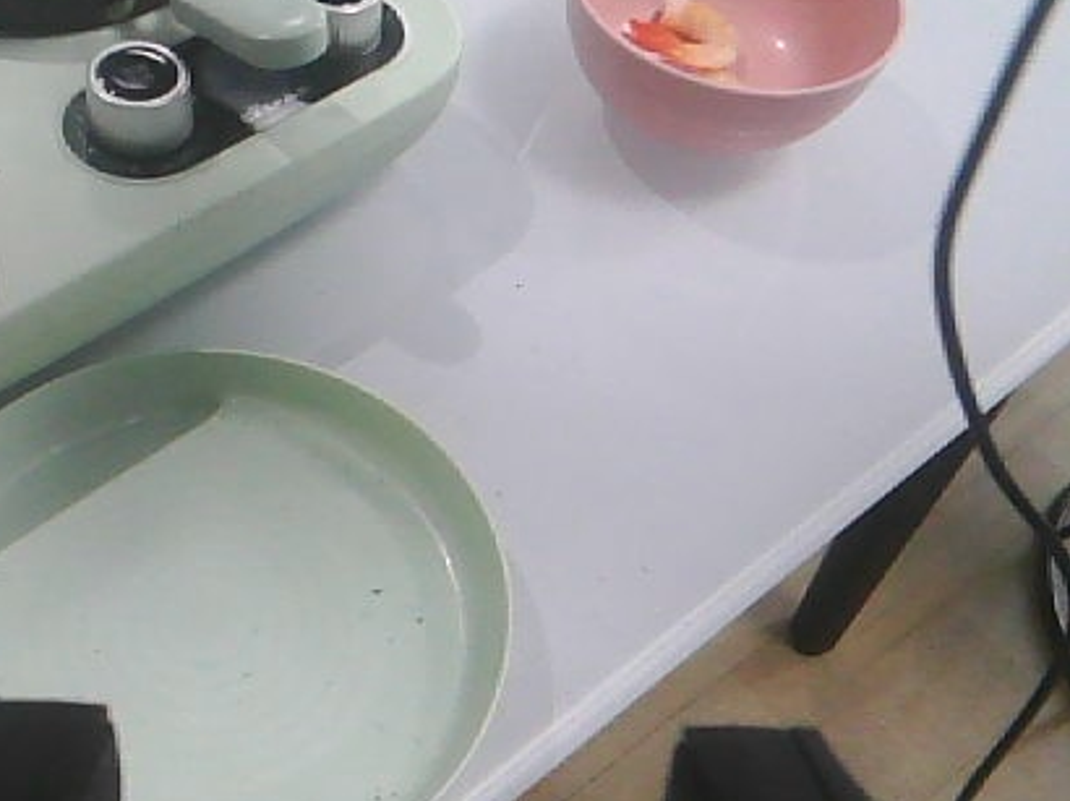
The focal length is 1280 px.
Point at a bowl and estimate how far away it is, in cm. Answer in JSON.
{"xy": [812, 6], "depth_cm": 54.2}
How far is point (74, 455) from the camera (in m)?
0.415
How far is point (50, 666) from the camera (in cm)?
37.7
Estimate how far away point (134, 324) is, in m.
0.454
